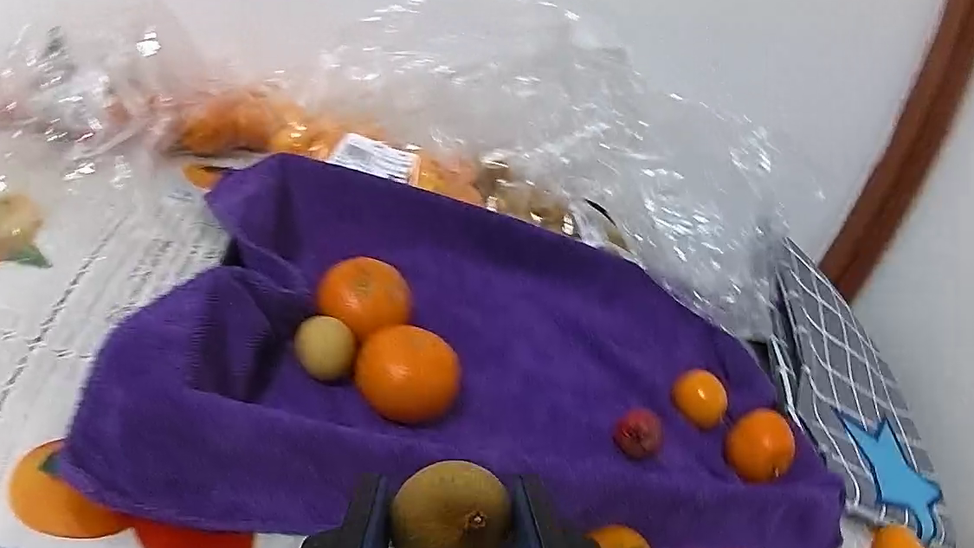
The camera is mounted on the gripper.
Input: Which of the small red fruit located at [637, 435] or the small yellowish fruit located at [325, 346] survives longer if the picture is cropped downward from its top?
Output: The small red fruit.
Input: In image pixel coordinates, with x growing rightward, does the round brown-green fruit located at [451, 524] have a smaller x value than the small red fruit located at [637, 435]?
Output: Yes.
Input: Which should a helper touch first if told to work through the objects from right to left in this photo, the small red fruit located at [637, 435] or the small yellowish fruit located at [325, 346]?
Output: The small red fruit.
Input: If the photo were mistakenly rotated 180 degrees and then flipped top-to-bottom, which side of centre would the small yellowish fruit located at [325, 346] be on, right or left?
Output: Right.
